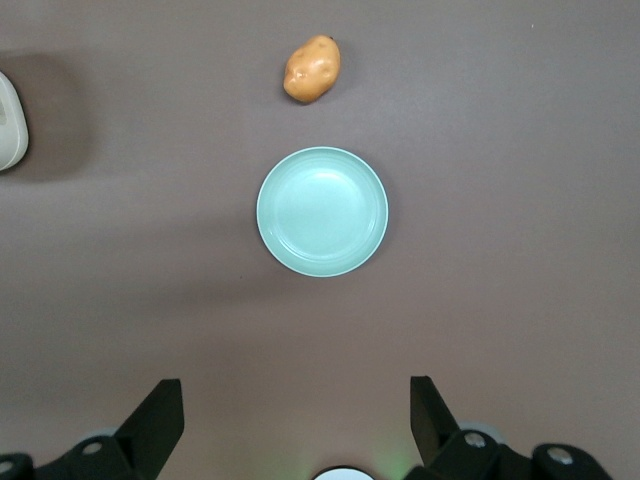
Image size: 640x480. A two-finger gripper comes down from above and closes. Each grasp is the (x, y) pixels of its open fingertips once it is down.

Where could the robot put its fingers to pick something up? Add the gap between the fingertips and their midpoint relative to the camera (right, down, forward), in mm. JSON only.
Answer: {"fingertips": [[293, 46], [331, 97]], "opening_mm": 86, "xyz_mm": [-16, -237, 541]}

